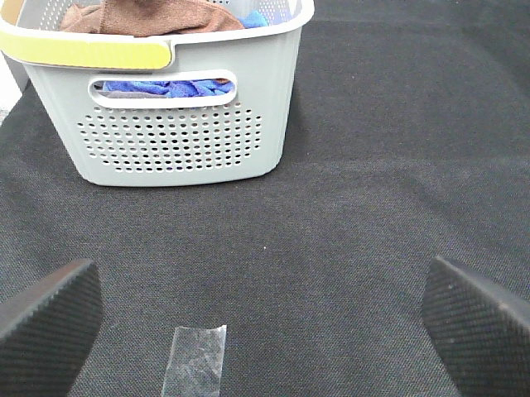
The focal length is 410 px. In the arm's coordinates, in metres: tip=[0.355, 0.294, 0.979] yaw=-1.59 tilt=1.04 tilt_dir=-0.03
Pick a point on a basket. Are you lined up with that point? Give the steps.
Basket: at (183, 141)
Spot straight below the gripper: below the image
Offset right in the image: about -0.072 m
Offset up in the image: about 0.233 m
Image right, in the arm's axes = (cos(yaw), sin(yaw)) = (cos(-1.59), sin(-1.59)) = (-0.019, -1.000)
Image up, in the arm's axes = (-sin(yaw), cos(yaw)) = (1.000, -0.019)
Move = offset right * image right + offset up * image up = -0.072 * (-0.019, -1.000) + 0.233 * (1.000, -0.019) = (0.234, 0.068) m
Target = tip + move = (0.355, 0.294) + (0.234, 0.068) = (0.589, 0.362) m
Length of the move = sqrt(0.234^2 + 0.068^2) = 0.244 m
Lined up (within 0.02 m)? 0.244 >= 0.02, so no
